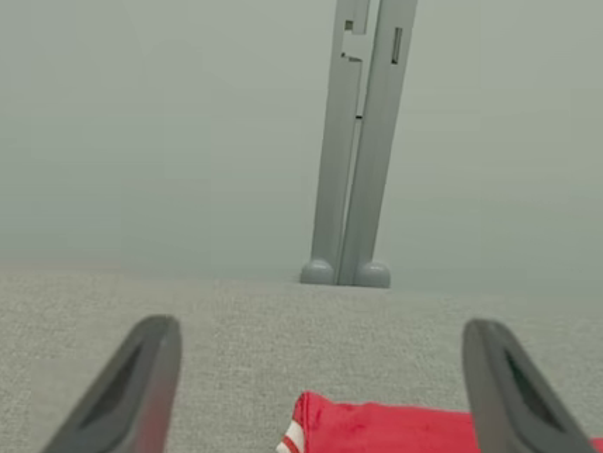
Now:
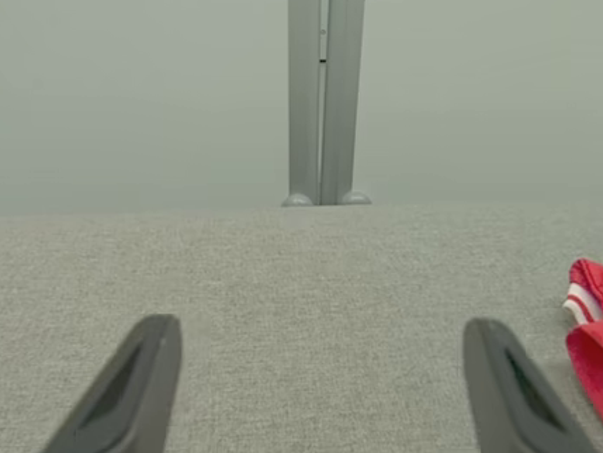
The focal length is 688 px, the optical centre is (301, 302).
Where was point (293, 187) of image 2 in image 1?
[313, 255]
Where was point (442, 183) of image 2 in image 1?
[461, 262]
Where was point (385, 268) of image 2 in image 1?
[413, 367]
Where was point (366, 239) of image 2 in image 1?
[394, 333]
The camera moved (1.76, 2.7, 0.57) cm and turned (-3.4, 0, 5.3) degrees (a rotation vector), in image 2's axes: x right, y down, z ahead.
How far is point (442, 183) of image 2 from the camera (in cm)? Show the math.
Match in image 1: (461, 262)
Lens distortion: small
Without the rotation = (461, 262) rotated by (3.4, 0, -5.3) degrees = (456, 206)
Disparity in y = 206 − 183 = 23 px
Pixels from centre = 206 − 302 = -96 px
Depth = (focal length × move down − pixels from centre × move ahead) ÷ disparity = (688 × 2.7 − (-96) × 0.57) ÷ 23 = (1857.6 − (-54.72)) ÷ 23 = 1912.32 ÷ 23 = 83.1 cm
